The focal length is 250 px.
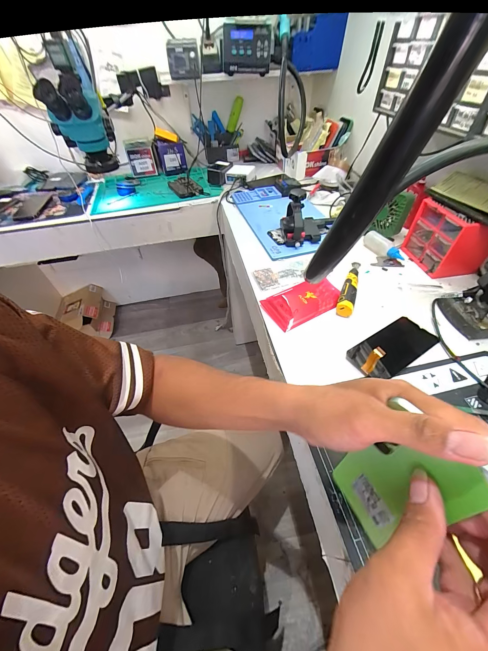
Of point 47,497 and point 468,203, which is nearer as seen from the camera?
point 47,497

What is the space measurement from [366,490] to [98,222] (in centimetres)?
89.0

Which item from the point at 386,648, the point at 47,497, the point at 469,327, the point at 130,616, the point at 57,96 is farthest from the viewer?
the point at 57,96

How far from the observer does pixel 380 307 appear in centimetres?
49.2

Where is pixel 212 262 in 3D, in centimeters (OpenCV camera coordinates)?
(-17.4, -34.9, 140.6)

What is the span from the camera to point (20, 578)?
153 mm

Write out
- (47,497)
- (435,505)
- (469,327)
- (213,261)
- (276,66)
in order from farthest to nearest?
1. (213,261)
2. (276,66)
3. (469,327)
4. (47,497)
5. (435,505)

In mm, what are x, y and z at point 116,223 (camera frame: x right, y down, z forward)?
(-393, -314, 781)

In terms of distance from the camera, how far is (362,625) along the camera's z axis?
0.132 meters

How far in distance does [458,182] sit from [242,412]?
0.609 m

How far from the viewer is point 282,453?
589 mm

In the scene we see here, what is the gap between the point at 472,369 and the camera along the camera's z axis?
386 mm

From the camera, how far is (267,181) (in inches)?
35.61

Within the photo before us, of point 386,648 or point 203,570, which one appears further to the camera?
point 203,570

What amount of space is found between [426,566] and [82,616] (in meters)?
0.243

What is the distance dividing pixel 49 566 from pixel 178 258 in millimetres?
1389

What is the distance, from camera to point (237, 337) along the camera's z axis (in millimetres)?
1430

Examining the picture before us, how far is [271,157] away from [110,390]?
1107 millimetres

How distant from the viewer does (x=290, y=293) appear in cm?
52.4

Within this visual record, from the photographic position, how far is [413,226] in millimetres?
572

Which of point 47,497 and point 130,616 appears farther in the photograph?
point 130,616

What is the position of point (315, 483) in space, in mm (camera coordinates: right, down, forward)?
(109, 242, 388)

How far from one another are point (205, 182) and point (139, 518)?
0.974 meters
